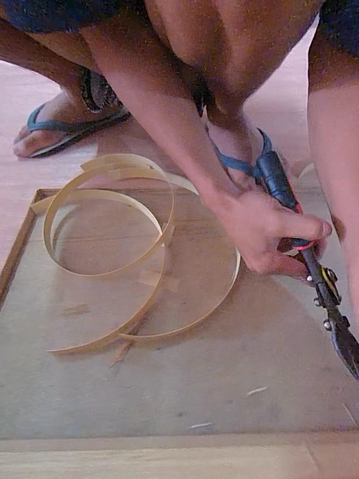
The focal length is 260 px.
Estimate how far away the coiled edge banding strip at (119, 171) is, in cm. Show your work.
Endpoints: (130, 153), (130, 344)
Physical size ≈ 29.4 cm
Apparent size = 344 − 153 = 191 px
Distance = focal length × physical size / apparent size = 260 × 29.4 / 191 = 40.0 cm
